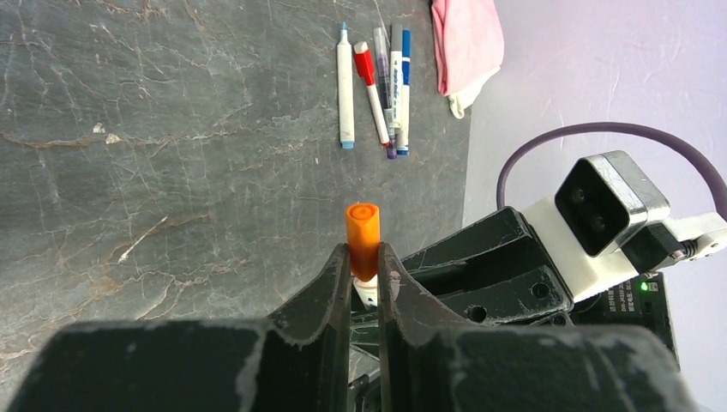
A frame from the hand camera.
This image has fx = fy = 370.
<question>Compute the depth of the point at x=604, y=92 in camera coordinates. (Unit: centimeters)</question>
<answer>65.1 cm</answer>
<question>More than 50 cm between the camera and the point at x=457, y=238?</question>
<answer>No</answer>
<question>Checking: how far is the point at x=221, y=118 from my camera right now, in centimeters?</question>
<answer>23.5 cm</answer>
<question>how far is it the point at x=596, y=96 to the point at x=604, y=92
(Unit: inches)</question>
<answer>0.6 in</answer>
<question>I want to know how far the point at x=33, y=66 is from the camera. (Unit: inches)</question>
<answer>6.1 in</answer>
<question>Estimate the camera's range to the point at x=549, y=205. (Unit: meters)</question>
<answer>0.217 m</answer>
